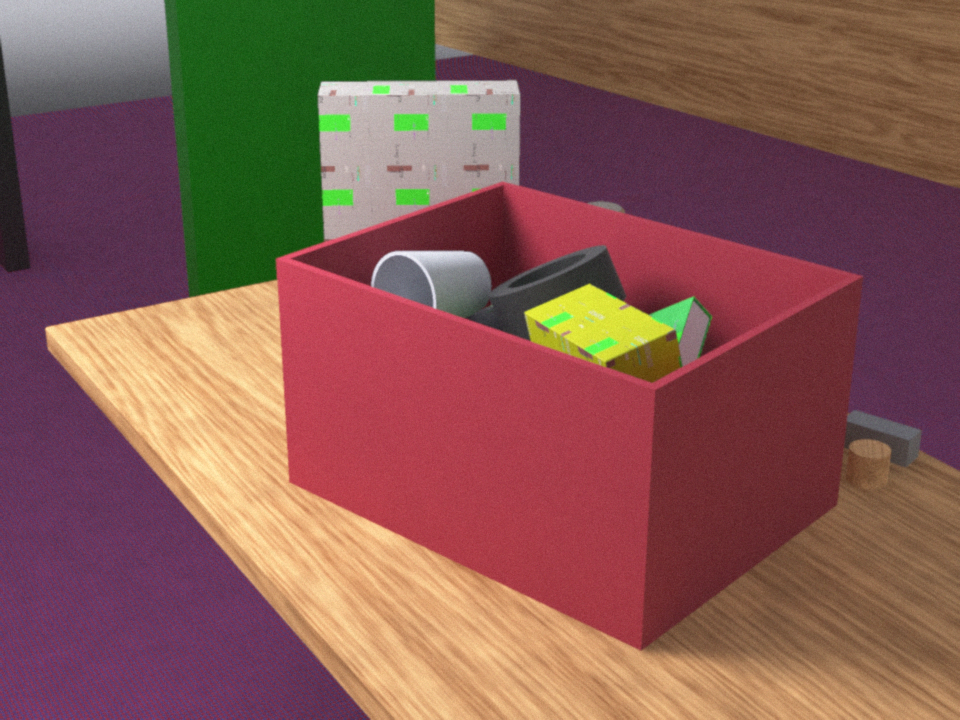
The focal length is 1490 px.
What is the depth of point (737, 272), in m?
1.326
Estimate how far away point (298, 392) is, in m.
1.326
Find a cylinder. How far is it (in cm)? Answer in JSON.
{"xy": [868, 464], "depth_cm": 135.8}
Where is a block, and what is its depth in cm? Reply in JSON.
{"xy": [885, 434], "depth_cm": 140.9}
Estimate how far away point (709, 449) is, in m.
1.131
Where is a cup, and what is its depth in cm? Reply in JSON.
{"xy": [445, 274], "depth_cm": 130.5}
